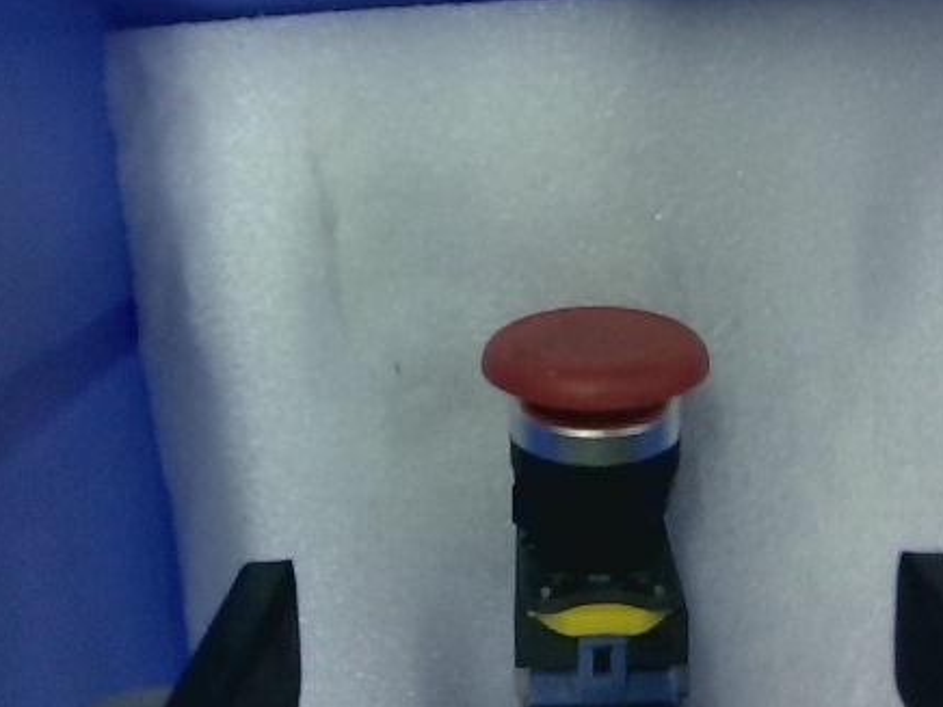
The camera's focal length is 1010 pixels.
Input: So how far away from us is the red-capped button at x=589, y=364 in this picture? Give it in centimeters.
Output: The red-capped button at x=589, y=364 sits about 17.0 centimeters away.
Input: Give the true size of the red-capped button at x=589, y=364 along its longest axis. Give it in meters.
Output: Somewhere around 0.039 meters.
